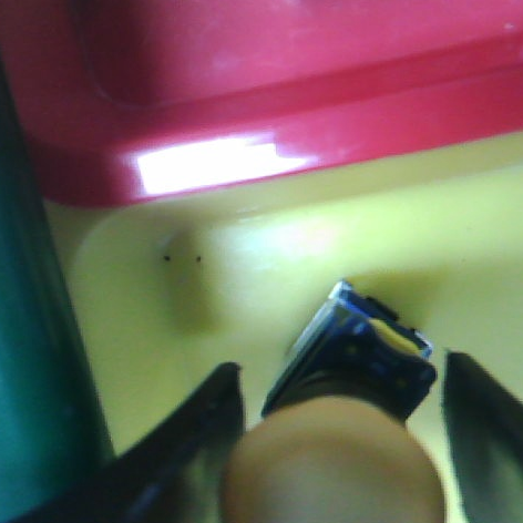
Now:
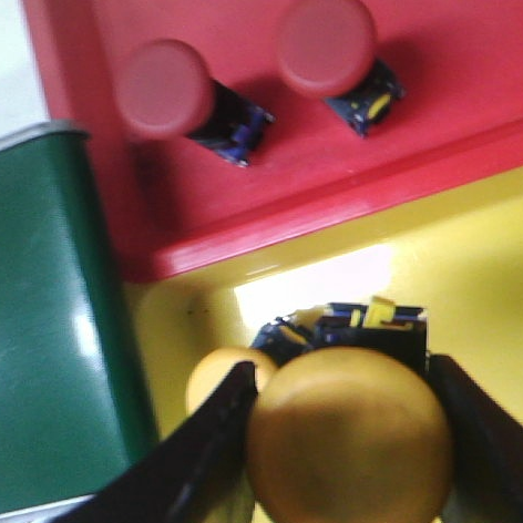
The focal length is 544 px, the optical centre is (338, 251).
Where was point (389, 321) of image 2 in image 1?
moved
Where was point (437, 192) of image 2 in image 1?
out of view
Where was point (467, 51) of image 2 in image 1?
out of view
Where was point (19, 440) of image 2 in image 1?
out of view
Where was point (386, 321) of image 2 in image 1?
moved
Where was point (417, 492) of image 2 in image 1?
moved
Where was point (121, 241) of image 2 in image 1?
[38, 114]
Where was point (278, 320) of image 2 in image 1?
[351, 301]
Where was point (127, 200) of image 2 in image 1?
[50, 29]
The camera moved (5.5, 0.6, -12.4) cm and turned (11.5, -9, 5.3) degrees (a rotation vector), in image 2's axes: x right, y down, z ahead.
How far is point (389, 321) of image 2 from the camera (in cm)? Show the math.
Match in image 1: it moved, so can't triangulate
Depth ≈ 10.6 cm
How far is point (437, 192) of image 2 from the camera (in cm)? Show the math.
Match in image 1: out of view, so can't triangulate
Depth ≈ 23.1 cm
